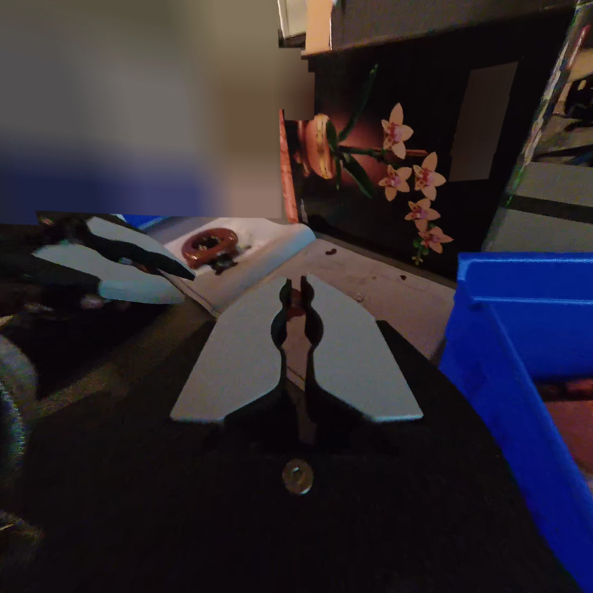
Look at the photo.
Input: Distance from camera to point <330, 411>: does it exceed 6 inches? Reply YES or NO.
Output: NO
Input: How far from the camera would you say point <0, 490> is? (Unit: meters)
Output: 0.152 meters
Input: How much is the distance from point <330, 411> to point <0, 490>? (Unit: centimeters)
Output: 21.7 centimeters
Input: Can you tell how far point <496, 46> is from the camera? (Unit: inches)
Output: 6.2 inches
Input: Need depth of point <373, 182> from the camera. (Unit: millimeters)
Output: 265 millimeters
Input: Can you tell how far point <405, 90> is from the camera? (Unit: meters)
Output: 0.201 meters
